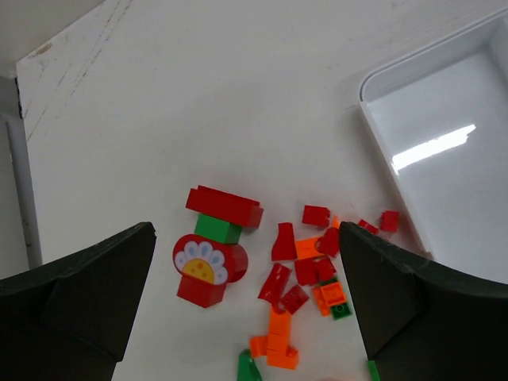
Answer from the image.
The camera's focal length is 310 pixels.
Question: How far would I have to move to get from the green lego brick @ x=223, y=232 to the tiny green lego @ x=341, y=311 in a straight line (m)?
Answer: Around 0.116 m, point to point.

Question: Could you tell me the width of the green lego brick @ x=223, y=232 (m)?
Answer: Maybe 0.019 m.

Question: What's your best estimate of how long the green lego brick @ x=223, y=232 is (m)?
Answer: It's 0.041 m long.

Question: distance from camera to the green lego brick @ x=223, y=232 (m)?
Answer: Estimated at 0.267 m.

